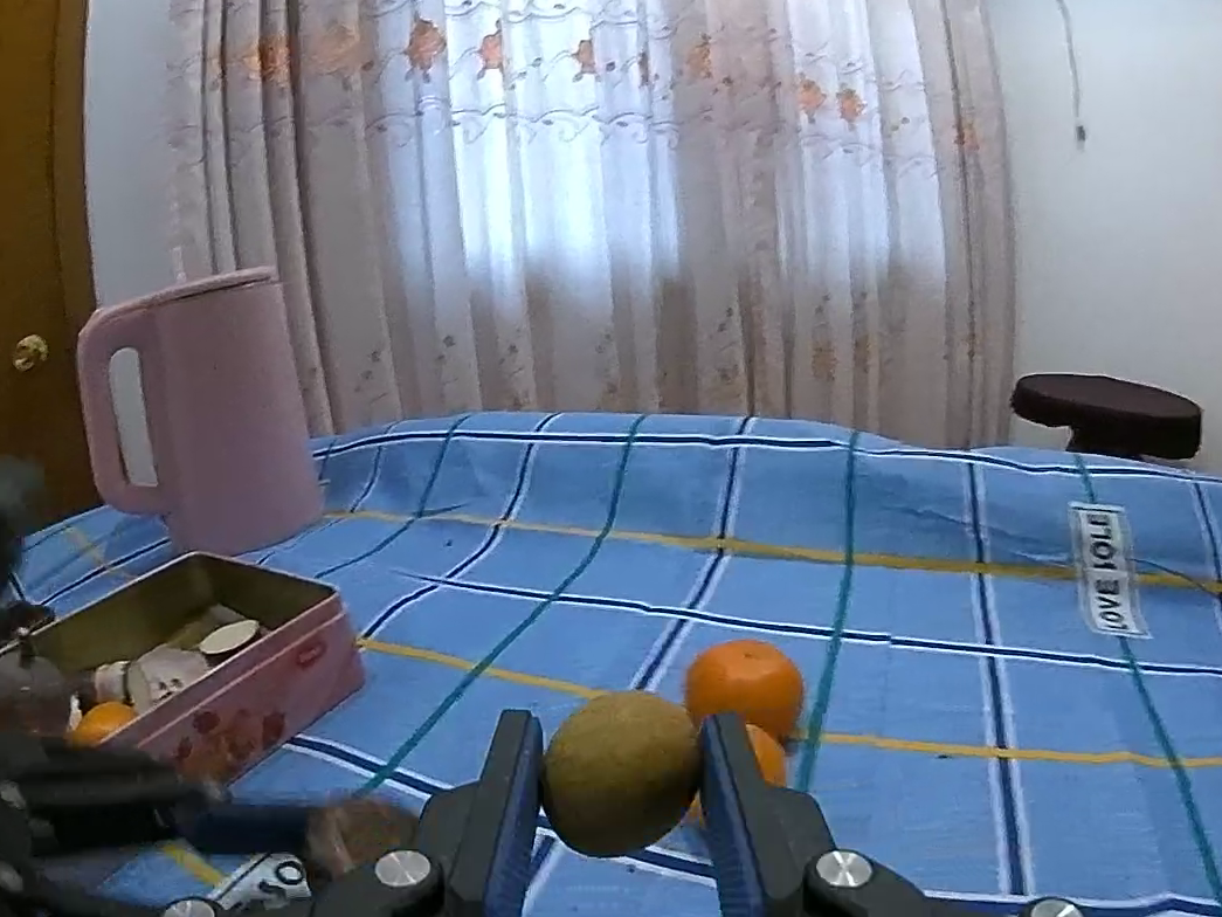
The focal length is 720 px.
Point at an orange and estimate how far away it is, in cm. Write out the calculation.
Location: (745, 677)
Opposite edges: (686, 674), (802, 696)
Size in pixels = √((802 - 686)² + (696 - 674)²) = 118 px
True size ≈ 4.5 cm
Distance = focal length × true size / size in pixels = 720 × 4.5 / 118 = 27.5 cm
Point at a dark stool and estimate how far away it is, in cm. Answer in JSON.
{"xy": [1122, 419], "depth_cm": 156.0}
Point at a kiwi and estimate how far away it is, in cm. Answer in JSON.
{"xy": [621, 766], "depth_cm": 10.5}
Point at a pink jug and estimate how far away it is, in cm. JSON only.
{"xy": [239, 487], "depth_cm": 49.8}
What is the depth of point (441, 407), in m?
1.214
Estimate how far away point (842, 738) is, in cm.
26.4
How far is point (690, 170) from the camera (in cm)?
137.1
